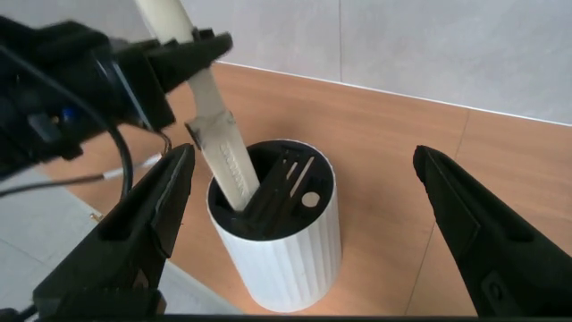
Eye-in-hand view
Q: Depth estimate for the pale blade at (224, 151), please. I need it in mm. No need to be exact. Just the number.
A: 297
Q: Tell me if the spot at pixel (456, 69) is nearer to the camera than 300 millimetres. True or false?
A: false
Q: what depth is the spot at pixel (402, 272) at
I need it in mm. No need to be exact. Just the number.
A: 441
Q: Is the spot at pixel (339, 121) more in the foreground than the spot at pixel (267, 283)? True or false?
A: false
